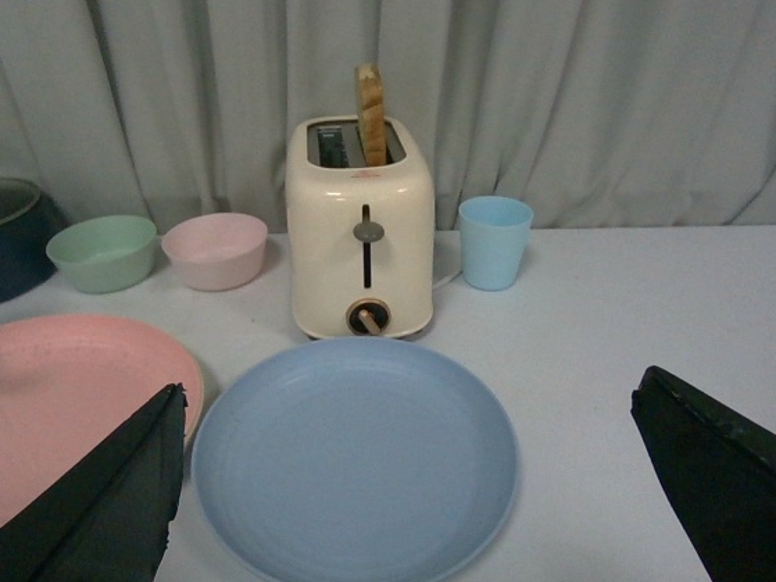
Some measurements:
Does the photo show a blue cup? True or false? True
Where in the image do you see a pink plate, and how far from the camera (in centimetres)? (Use 'can't see it' if it's out of view.) [29, 417], 45 centimeters
Give the pixel coordinates of the blue plate. (Use 'can't see it' if it's out of view.) [354, 459]
